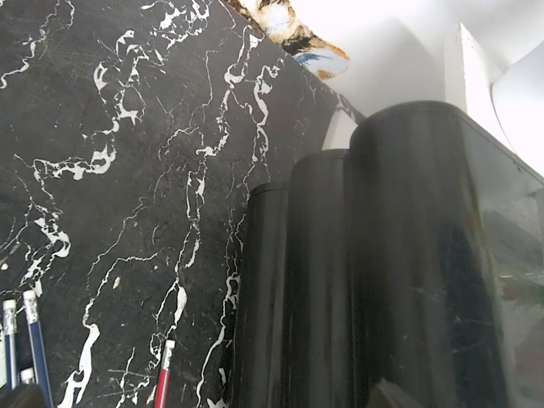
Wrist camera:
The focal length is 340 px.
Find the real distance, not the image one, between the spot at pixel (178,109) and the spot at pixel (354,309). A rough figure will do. ~230mm.
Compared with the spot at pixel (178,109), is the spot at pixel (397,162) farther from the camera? Nope.
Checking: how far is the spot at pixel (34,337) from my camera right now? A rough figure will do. ~188mm.
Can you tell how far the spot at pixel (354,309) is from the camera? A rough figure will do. ~202mm.
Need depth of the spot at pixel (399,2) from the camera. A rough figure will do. ~444mm.
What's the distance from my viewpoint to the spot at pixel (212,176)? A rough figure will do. ~326mm.
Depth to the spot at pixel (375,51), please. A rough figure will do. ~495mm.
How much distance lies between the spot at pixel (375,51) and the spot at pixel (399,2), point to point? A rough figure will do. ~61mm.
